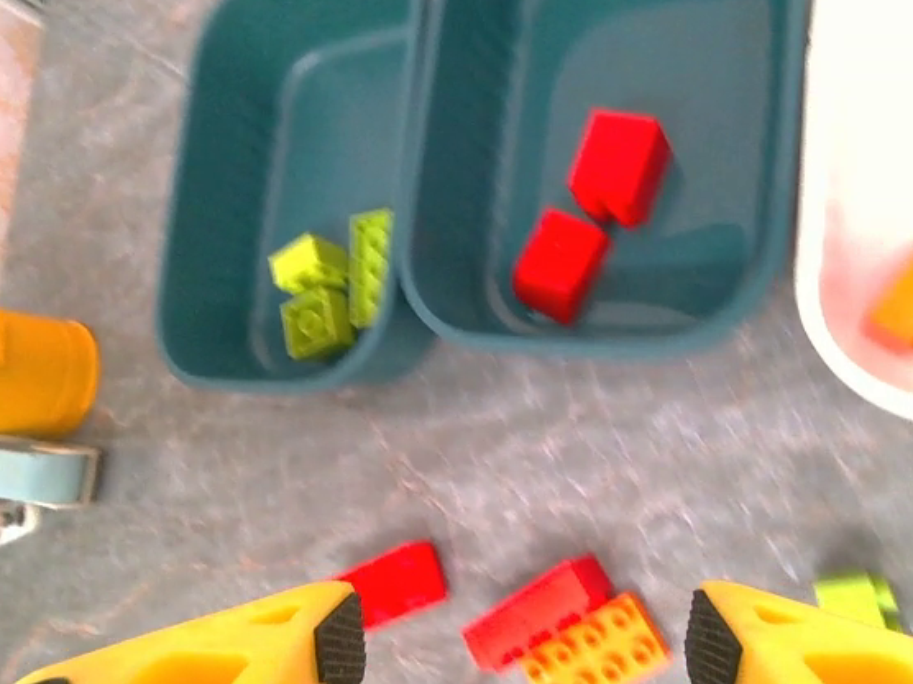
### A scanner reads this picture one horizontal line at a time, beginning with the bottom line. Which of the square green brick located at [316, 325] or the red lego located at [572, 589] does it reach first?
the red lego

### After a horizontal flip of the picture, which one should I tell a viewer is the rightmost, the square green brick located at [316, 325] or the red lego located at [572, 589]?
the square green brick

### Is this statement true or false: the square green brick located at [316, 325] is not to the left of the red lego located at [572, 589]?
false

